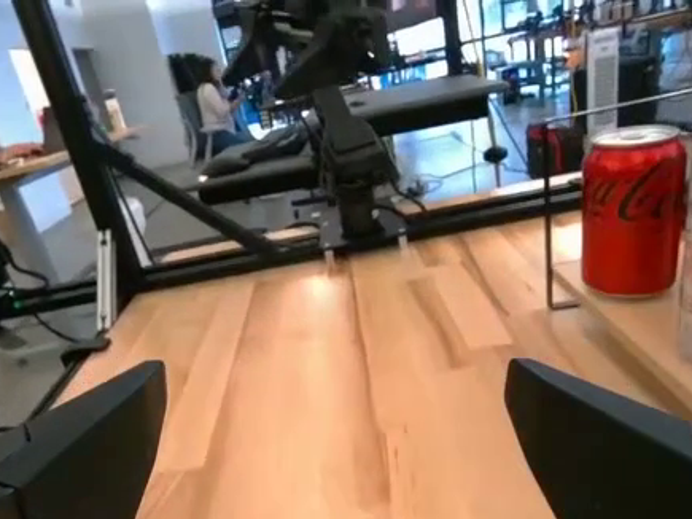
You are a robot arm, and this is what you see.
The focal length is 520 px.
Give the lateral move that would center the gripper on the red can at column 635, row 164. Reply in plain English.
Roughly 22.6 centimetres right.
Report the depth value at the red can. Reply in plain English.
The red can sits about 35.5 centimetres away.
